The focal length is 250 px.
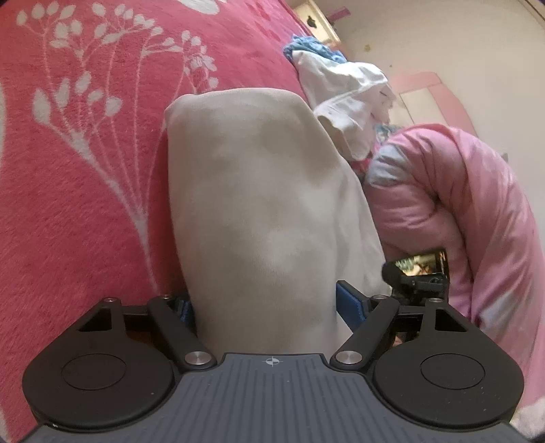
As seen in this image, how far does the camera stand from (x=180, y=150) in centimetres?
11.6

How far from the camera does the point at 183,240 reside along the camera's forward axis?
0.372 ft

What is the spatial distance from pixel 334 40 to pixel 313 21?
0.795 feet

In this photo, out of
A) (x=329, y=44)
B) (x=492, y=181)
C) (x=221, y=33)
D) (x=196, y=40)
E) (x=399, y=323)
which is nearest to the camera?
(x=399, y=323)

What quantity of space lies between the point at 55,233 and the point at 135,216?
44 millimetres

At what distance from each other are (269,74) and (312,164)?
0.770ft

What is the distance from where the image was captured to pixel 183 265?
11.4 cm

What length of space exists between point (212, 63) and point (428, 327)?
0.26 metres

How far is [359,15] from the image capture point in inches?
51.62

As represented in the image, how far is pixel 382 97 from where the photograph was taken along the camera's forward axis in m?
0.51

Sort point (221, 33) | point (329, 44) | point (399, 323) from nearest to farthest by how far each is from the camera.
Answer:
1. point (399, 323)
2. point (221, 33)
3. point (329, 44)

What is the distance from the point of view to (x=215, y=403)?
4.5 cm

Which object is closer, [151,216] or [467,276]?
[151,216]

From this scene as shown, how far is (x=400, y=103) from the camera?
1.15 metres

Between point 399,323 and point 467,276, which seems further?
point 467,276

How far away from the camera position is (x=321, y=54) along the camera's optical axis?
0.52 metres

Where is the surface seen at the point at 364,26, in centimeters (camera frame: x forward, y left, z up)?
(130.6, -63.2, 140.1)

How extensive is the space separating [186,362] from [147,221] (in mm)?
84

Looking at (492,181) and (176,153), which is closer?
(176,153)

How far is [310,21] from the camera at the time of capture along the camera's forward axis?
44.80 inches

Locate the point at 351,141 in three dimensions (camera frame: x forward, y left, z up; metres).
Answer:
(0.438, -0.142, 0.156)

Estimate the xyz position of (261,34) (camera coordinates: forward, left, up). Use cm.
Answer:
(35.7, 2.2, 33.7)

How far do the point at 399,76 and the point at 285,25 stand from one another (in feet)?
3.36
